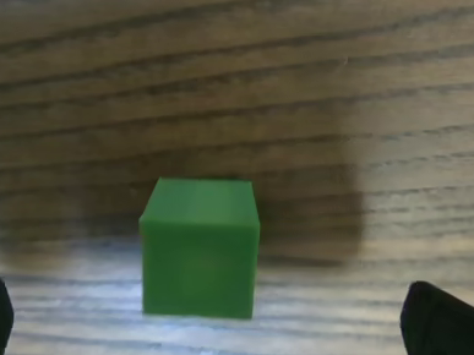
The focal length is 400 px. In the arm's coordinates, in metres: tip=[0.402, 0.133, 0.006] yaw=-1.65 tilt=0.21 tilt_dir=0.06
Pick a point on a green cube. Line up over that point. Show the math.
Green cube: at (200, 247)
Going straight down, the gripper lands at: (200, 303)
Gap right in the image ≈ 0.000 m
Gap up in the image ≈ 0.018 m
Image right, in the arm's axes = (cos(yaw), sin(yaw)) = (cos(-1.65), sin(-1.65)) = (-0.079, -0.997)
Image up, in the arm's axes = (-sin(yaw), cos(yaw)) = (0.997, -0.079)
Move = gap right × image right + gap up × image up = 0.000 × (-0.079, -0.997) + 0.018 × (0.997, -0.079) = (0.018, -0.001) m
Target = tip + move = (0.402, 0.133) + (0.018, -0.001) = (0.420, 0.132) m
Distance to move = √(0.018² + (-0.001)²) = 0.018 m
Already lined up (within 0.02 m)? 0.018 < 0.02, so yes
